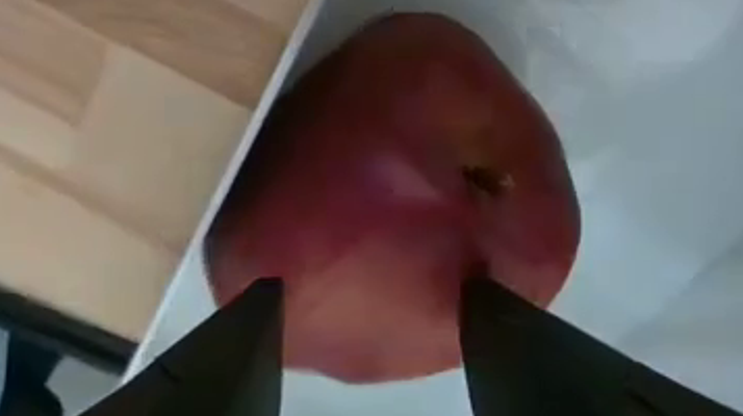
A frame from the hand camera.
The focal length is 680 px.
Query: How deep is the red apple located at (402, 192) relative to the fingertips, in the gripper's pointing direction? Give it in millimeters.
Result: 7 millimeters
